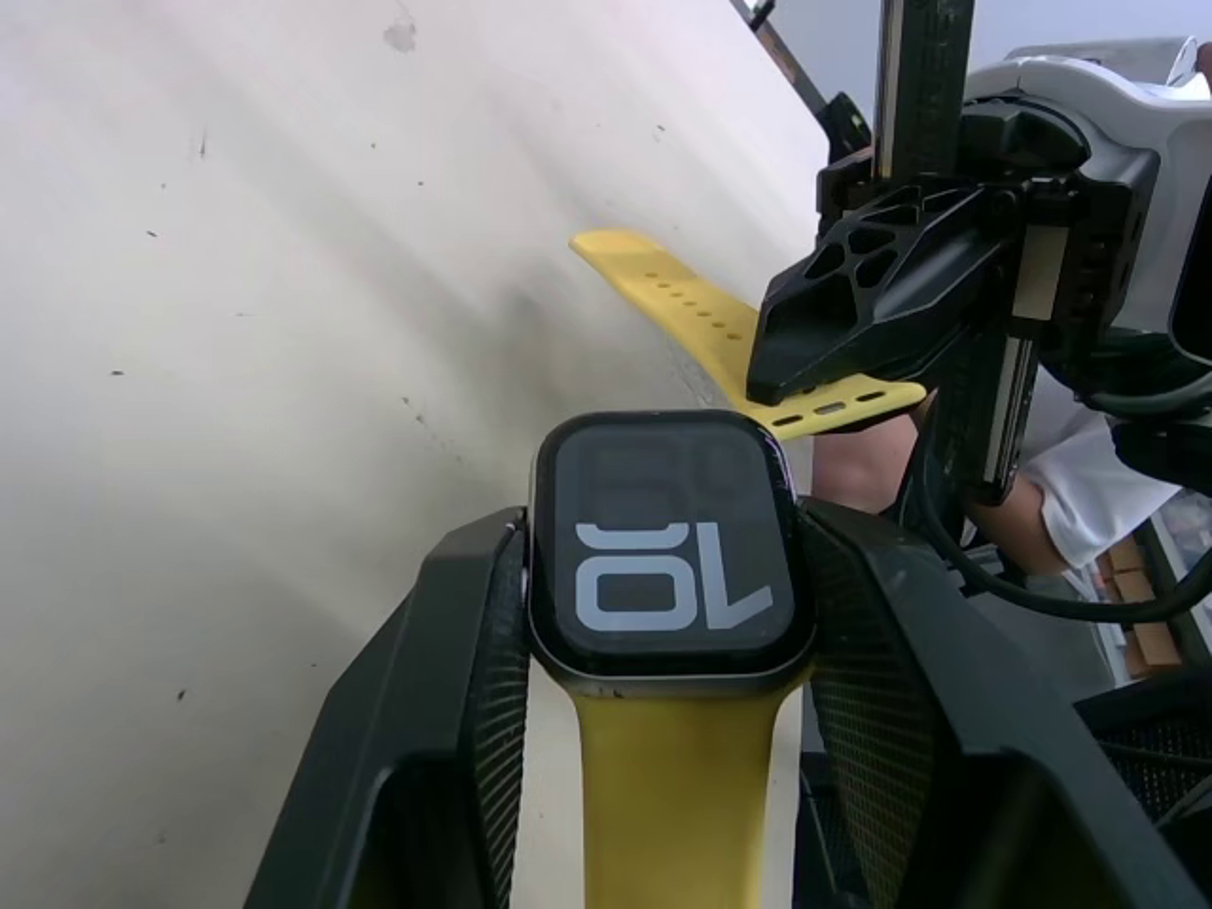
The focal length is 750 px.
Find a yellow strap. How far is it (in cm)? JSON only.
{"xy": [675, 775], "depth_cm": 8.8}
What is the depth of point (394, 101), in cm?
19.5
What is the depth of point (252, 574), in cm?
12.0
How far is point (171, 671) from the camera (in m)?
0.107
